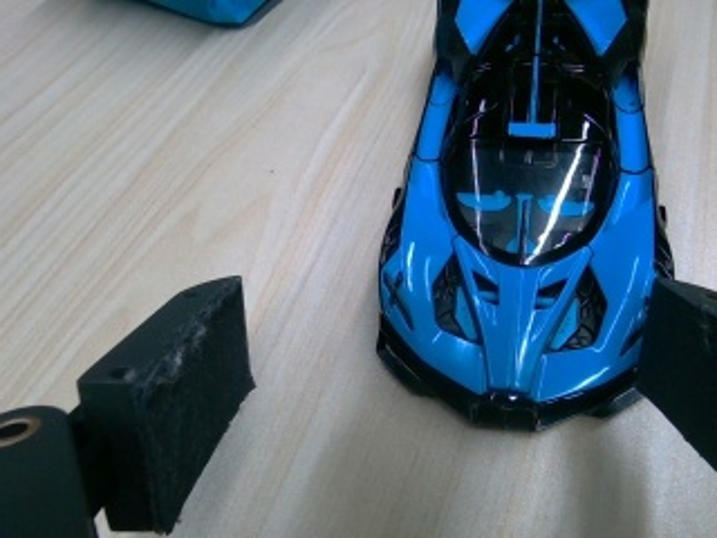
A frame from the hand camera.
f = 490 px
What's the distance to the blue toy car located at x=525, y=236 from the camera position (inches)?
about 4.1 in
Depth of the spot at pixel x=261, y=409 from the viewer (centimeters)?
about 12.8 cm
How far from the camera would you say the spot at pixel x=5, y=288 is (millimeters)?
about 167 mm
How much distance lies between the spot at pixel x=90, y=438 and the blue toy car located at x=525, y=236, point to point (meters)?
about 0.087 m
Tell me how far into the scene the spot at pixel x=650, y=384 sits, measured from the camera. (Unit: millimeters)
about 85 mm
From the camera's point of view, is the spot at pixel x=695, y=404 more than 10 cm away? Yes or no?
no
